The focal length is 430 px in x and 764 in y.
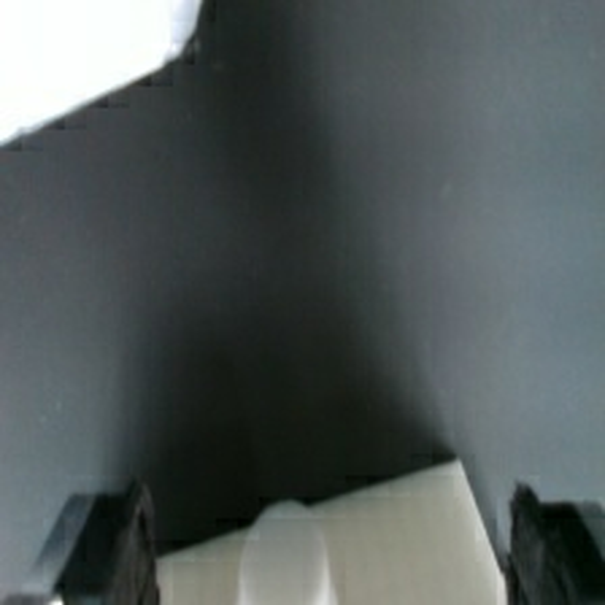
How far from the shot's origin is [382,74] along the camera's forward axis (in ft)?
0.340

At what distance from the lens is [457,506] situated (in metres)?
0.134

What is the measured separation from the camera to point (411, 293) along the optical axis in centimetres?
12.5

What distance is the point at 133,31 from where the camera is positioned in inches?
3.50

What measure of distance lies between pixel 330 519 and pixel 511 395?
0.218 feet

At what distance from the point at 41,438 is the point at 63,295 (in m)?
0.027

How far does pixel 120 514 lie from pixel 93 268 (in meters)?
0.043

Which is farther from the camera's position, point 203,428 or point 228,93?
point 203,428

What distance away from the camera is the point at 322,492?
143 millimetres

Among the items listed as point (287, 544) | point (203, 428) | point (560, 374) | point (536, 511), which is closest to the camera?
point (536, 511)

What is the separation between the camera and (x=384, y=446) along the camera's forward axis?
0.142 m

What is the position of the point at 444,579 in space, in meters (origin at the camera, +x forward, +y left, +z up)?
(0.123, -0.039, -0.045)

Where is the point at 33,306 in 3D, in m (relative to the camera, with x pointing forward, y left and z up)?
(0.104, 0.066, -0.001)

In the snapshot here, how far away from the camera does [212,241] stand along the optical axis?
10.8 centimetres

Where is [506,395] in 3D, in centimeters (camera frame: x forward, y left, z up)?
(14.6, -6.8, -1.9)

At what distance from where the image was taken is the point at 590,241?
0.132 meters

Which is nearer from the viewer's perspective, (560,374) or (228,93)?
(228,93)

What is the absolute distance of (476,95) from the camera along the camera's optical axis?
11.0 centimetres

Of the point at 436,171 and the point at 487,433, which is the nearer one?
the point at 436,171

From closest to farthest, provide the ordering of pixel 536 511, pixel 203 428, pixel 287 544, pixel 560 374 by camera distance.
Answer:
pixel 536 511
pixel 287 544
pixel 203 428
pixel 560 374

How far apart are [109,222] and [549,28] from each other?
11.2 centimetres

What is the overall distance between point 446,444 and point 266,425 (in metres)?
0.064

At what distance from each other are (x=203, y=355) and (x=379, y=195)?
2.11 inches
